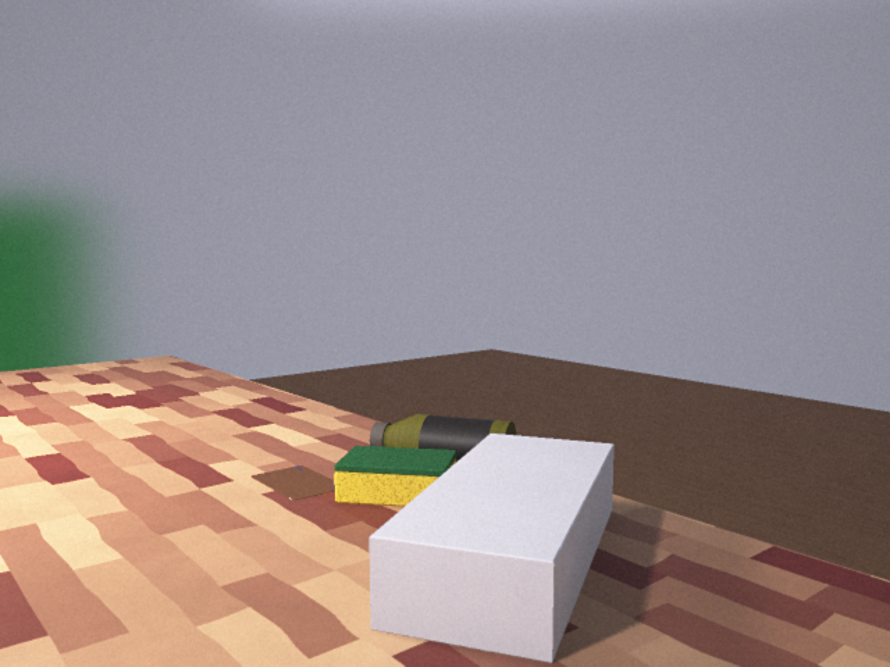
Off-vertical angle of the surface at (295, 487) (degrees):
90
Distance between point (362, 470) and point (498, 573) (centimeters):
25.0
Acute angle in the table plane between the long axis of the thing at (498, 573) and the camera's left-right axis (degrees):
70
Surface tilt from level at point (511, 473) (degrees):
0
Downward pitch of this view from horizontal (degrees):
7
